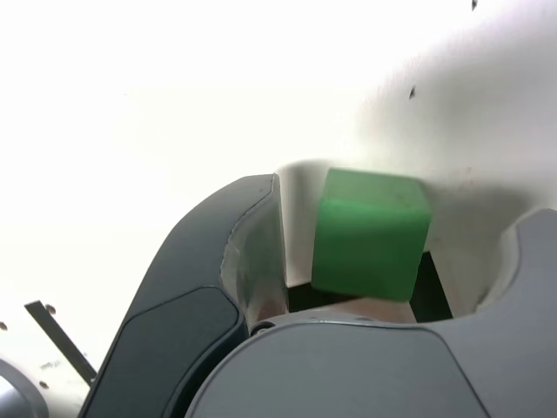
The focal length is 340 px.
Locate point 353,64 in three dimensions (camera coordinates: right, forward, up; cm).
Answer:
(3.2, 14.0, 6.0)

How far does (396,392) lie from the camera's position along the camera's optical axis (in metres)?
0.049

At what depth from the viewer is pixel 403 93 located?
140 millimetres

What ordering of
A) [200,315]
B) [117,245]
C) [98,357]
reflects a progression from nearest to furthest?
[200,315] < [117,245] < [98,357]

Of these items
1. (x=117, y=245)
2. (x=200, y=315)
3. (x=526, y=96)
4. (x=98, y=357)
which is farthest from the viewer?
(x=98, y=357)

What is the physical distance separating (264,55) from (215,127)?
4.1 cm

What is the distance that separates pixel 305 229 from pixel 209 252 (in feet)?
0.323

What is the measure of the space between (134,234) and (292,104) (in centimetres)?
12.4

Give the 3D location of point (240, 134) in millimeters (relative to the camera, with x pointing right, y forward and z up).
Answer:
(-17, 164, 36)

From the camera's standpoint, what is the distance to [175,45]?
15.5 centimetres

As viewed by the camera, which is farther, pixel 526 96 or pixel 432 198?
pixel 432 198

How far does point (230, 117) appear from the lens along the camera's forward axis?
16.2cm

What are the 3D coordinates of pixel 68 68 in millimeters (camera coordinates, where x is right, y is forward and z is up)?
(-107, 173, 72)

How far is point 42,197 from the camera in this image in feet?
0.694

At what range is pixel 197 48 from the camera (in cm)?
15.3

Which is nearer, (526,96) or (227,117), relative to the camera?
(526,96)

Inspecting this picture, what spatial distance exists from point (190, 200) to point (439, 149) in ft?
0.413

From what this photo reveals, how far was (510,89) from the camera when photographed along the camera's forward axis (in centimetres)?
13.1

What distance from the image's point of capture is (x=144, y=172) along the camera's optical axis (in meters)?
0.186

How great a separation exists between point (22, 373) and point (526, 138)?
0.404 meters

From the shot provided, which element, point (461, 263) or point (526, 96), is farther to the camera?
point (461, 263)

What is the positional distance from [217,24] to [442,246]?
145 mm

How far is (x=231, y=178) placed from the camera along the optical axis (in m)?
0.175
